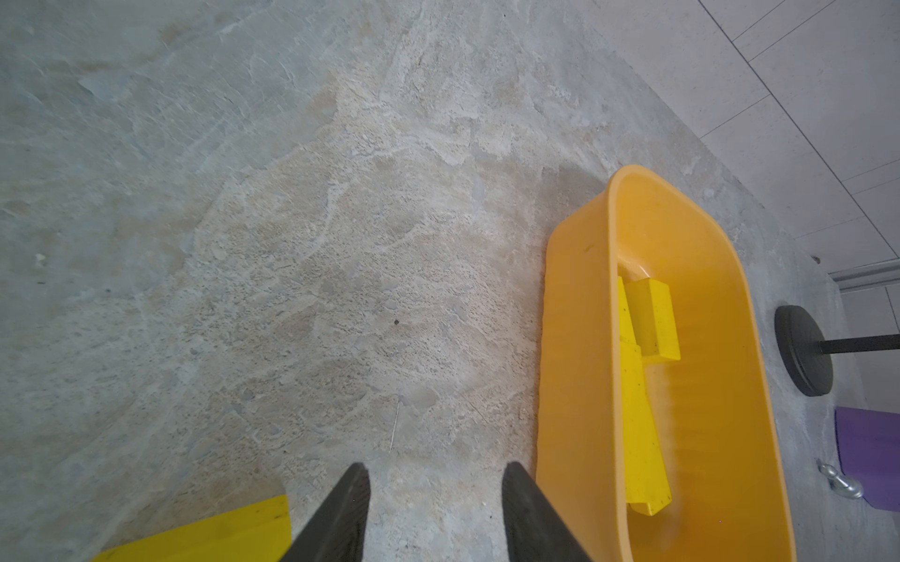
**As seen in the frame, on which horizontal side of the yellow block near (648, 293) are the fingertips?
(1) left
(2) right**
1

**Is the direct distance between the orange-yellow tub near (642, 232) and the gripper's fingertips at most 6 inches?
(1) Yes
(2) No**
2

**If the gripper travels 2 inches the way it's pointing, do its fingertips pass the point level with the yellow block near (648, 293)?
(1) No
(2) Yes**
1

